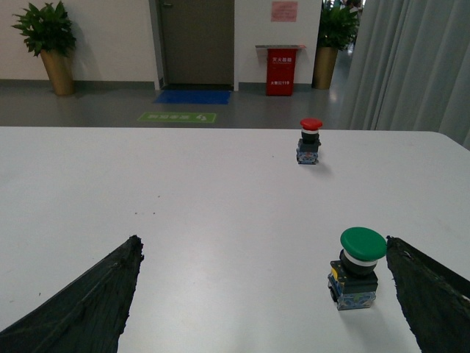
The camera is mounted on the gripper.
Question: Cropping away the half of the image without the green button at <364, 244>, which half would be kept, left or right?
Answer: right

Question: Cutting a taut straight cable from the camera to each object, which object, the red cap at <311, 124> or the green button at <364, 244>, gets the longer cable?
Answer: the red cap

